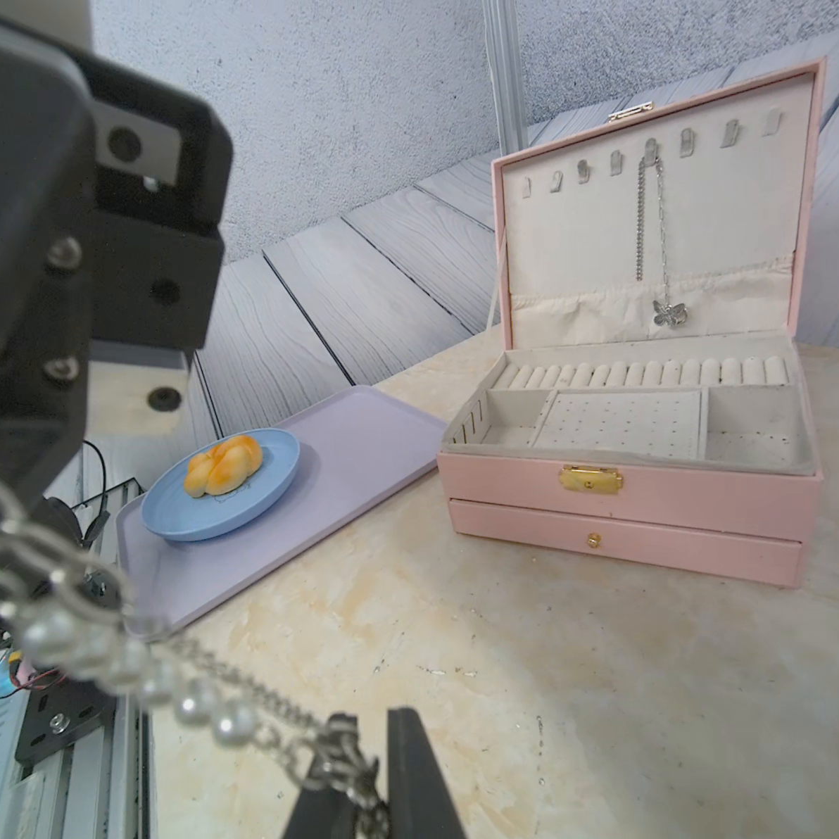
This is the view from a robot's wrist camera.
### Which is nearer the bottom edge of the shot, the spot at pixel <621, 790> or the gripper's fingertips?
The spot at pixel <621, 790> is closer to the bottom edge than the gripper's fingertips.

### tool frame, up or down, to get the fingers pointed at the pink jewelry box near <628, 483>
Move down.

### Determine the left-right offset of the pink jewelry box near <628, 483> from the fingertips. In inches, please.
Should be 6.3 in to the right.

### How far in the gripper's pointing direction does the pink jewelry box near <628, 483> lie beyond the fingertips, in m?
I'd say 0.193 m.

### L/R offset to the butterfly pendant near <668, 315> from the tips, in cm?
Approximately 24.9 cm to the right.

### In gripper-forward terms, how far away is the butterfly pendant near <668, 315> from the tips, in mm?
341 mm from the fingertips.

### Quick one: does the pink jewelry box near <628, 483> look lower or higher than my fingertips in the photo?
The pink jewelry box near <628, 483> is higher in the photo.

